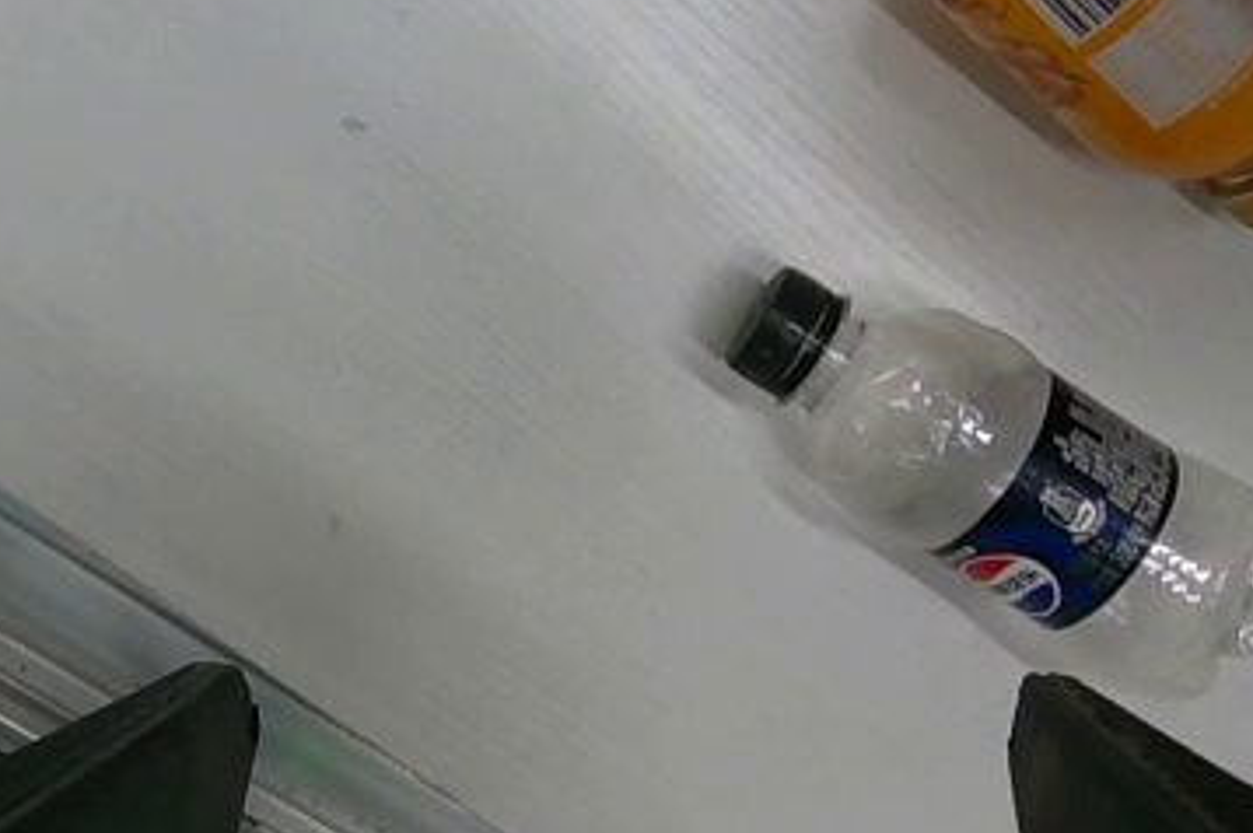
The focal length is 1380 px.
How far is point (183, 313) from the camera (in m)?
0.359
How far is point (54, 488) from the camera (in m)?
0.370
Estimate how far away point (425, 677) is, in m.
0.394
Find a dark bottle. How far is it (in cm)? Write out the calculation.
Position in the image: (1016, 481)
Opposite edges: (946, 571), (1066, 382)
Size in pixels = √((1066 − 946)² + (571 − 382)²) = 224 px
Actual size ≈ 5.6 cm
Depth = focal length × actual size ÷ size in pixels = 1380 × 5.6 ÷ 224 = 34.5 cm
